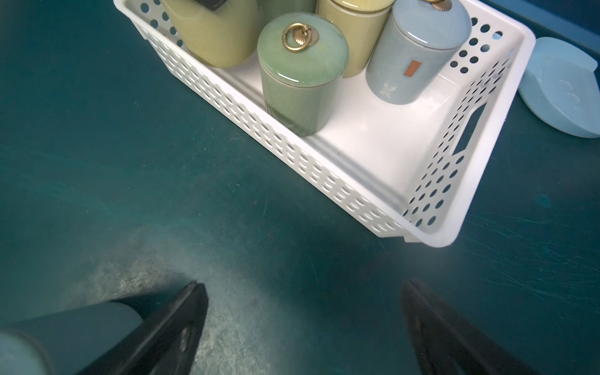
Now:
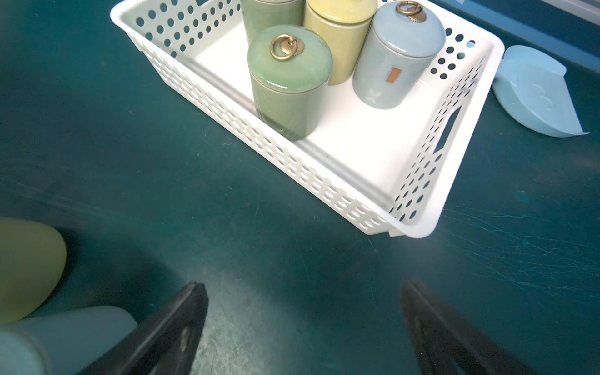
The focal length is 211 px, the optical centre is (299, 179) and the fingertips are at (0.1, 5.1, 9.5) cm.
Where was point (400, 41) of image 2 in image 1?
[422, 31]
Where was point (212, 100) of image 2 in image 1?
[220, 93]
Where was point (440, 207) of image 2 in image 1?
[463, 214]
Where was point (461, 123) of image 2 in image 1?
[486, 123]
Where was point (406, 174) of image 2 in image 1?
[421, 175]
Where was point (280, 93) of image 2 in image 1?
[291, 87]
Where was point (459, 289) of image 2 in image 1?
[473, 296]
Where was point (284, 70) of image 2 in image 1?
[296, 62]
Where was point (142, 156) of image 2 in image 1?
[147, 149]
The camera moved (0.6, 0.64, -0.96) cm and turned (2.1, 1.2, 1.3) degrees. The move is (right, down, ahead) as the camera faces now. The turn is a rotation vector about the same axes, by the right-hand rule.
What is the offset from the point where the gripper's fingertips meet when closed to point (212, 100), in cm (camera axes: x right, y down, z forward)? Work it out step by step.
Match in image 1: (220, 93)
Lens distortion: small
Corrected for the turn = (220, 93) rotated by (-2.1, -1.2, -1.3) degrees = (214, 103)
Shift in y = 103 - 100 = 3 px, too small to triangulate
Depth by eye ≈ 21.8 cm
Right of the camera ≈ -9.0 cm
Down from the camera ≈ -7.6 cm
Offset = (right, down, depth) - fingertips = (-9.0, -7.6, 21.8) - (0.1, 5.1, 9.5) = (-9.1, -12.7, 12.3) cm
Between the fingers? no
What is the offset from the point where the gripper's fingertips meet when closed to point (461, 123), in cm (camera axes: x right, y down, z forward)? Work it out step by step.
Match in image 1: (486, 123)
Lens distortion: small, but non-square pixels can throw off triangulation
Depth by eye ≈ 20.3 cm
Right of the camera ≈ 15.6 cm
Down from the camera ≈ -5.0 cm
Offset = (right, down, depth) - fingertips = (15.6, -5.0, 20.3) - (0.1, 5.1, 9.5) = (15.5, -10.1, 10.8) cm
Between the fingers? no
